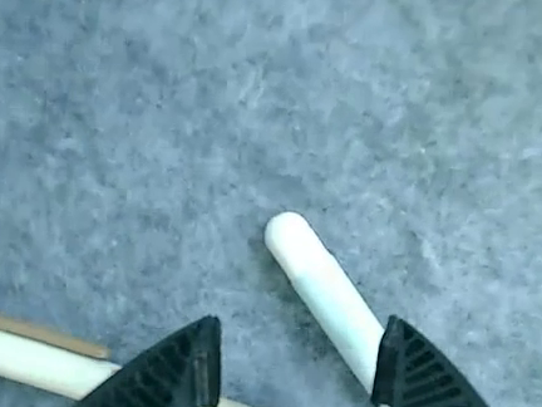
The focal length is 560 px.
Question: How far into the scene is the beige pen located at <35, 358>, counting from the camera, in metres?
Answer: Looks like 0.131 m.

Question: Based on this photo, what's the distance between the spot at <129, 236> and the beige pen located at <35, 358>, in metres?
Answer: 0.036 m

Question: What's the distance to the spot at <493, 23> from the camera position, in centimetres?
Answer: It's 13.8 cm away.

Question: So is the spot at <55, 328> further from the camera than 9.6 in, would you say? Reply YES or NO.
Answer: NO

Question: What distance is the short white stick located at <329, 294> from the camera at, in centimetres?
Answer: It's roughly 13.2 cm from the lens.

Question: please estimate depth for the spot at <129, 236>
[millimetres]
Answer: 137 mm or so.

